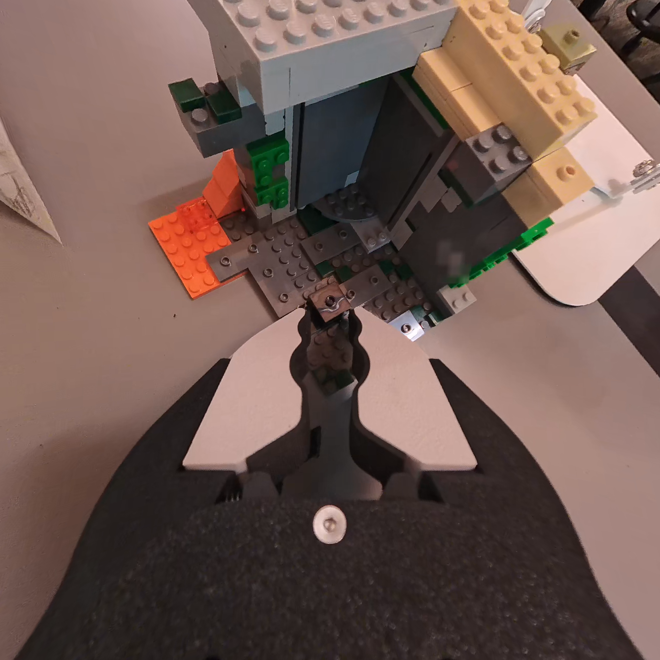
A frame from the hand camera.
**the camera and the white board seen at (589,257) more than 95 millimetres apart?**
yes

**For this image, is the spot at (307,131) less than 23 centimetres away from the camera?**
yes

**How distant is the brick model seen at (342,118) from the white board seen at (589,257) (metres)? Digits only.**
0.192

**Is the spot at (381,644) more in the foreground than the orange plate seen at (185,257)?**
yes

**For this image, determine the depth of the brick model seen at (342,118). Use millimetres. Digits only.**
115

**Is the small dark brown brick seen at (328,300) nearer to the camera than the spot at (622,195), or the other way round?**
small dark brown brick seen at (328,300)

